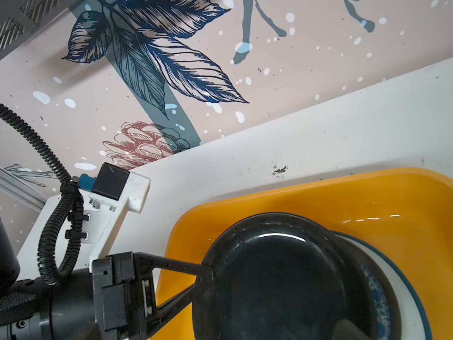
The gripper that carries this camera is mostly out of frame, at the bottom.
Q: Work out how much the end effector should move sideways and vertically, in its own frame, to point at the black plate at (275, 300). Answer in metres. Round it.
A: Move the gripper 0.05 metres to the right and 0.08 metres down.
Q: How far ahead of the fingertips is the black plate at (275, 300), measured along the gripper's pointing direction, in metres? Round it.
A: Approximately 0.09 metres.
